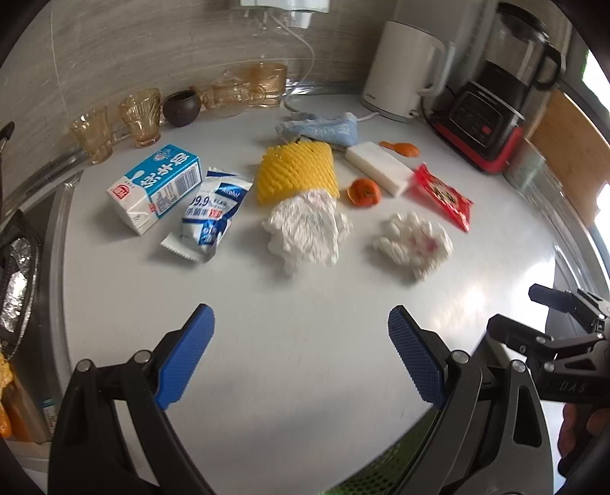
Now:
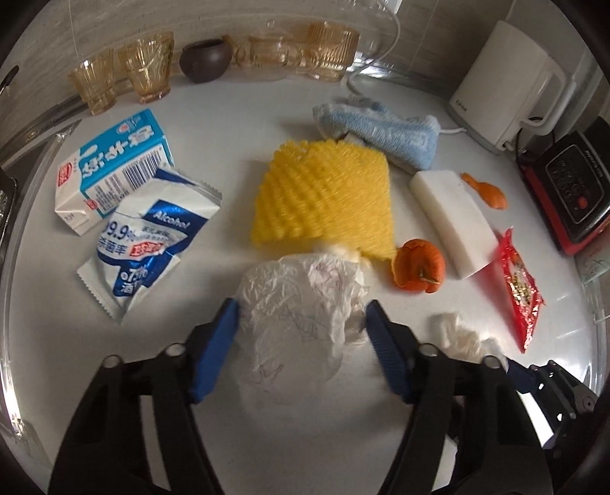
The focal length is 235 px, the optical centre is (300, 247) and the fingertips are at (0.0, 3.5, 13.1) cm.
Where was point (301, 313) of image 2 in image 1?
[312, 215]
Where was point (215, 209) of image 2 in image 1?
[249, 185]
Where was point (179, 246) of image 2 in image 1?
[231, 212]
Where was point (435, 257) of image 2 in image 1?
[371, 185]
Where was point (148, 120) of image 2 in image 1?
[177, 150]
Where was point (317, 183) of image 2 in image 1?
[288, 166]
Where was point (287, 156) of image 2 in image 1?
[270, 156]
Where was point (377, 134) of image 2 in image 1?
[318, 133]
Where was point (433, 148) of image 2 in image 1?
[354, 131]
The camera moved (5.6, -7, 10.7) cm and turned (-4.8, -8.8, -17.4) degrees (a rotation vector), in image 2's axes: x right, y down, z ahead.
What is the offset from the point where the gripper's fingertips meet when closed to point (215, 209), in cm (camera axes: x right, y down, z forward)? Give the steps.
Match in image 1: (249, 185)
Lens distortion: small
Corrected for the turn = (249, 185) rotated by (4.8, 8.8, 17.4) degrees = (308, 158)
Disparity in x = 308 − 215 = 93 px
Pixels from centre = 308 − 300 = 8 px
Depth = (focal length × move right − pixels from centre × move ahead) / disparity = (235 × 5.6 − 8 × 10.7) / 93 = (1316 − 85.6) / 93 = 1230.4 / 93 = 13.2 cm
Right of the camera ≈ -5.1 cm
Down from the camera ≈ -2.3 cm
From the fingertips = (right, down, depth) − fingertips = (-5.1, -2.3, 13.2) − (0.0, 3.5, 13.1) = (-5.1, -5.8, 0.1) cm
Would the fingertips close on that exact spot? no
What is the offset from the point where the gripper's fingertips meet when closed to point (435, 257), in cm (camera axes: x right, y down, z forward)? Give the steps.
Match in image 1: (371, 185)
Lens distortion: too large to triangulate
Depth by eye ≈ 13.8 cm
Right of the camera ≈ 9.0 cm
Down from the camera ≈ 0.7 cm
From the fingertips = (right, down, depth) − fingertips = (9.0, 0.7, 13.8) − (0.0, 3.5, 13.1) = (9.0, -2.8, 0.7) cm
Would the fingertips close on that exact spot? no
